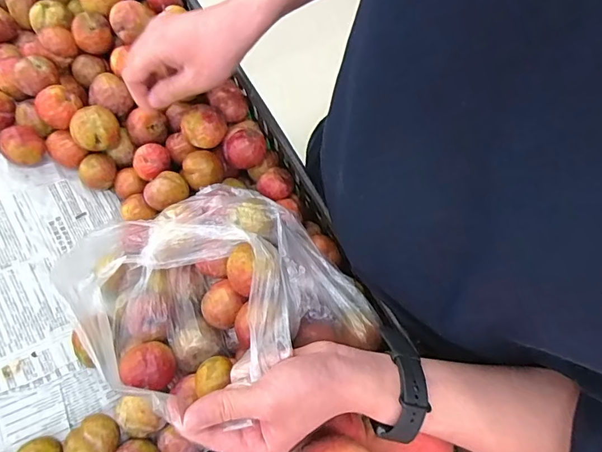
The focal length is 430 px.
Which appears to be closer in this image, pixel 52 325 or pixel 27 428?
pixel 27 428

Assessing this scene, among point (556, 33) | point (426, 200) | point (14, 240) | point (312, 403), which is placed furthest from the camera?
point (14, 240)

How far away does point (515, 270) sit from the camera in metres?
0.238

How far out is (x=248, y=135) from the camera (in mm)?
466

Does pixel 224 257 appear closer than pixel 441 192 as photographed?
No

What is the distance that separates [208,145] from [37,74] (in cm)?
19.9

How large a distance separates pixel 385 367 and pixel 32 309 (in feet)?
1.118

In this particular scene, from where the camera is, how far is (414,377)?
0.328 m

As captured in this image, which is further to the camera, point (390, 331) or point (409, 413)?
point (390, 331)

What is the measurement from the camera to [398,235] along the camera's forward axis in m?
0.307

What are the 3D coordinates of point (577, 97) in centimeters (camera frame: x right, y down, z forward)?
(11.2, -5.3, 17.7)

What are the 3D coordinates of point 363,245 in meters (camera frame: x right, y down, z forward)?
(0.050, 0.015, 0.349)

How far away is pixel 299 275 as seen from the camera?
37.1 centimetres

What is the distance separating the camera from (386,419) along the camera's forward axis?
32.0 centimetres

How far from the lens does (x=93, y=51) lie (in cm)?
49.8

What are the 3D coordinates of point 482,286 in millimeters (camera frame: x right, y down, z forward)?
(114, 38, 273)

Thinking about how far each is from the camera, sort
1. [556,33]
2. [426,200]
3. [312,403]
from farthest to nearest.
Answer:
1. [312,403]
2. [426,200]
3. [556,33]

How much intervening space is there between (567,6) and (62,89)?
46.7 cm

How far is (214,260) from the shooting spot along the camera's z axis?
1.295ft

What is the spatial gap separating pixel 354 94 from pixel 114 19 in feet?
1.076

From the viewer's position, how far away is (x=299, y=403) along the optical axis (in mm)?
297

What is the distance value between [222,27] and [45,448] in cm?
37.6

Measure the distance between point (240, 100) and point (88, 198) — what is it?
207mm
